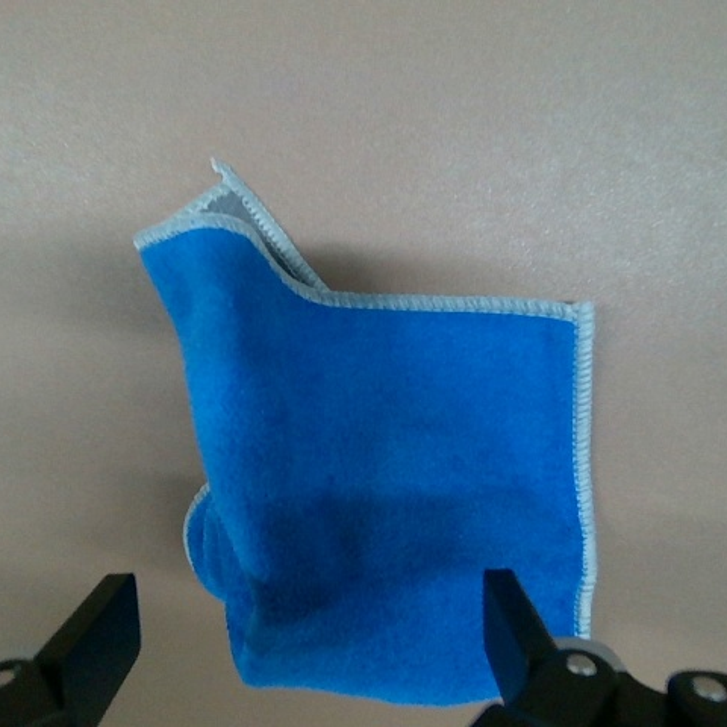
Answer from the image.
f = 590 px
Relative to the gripper, the blue cloth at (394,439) is on the right.
The forward distance from the fingertips along the gripper's pointing direction to the blue cloth is 2 in.
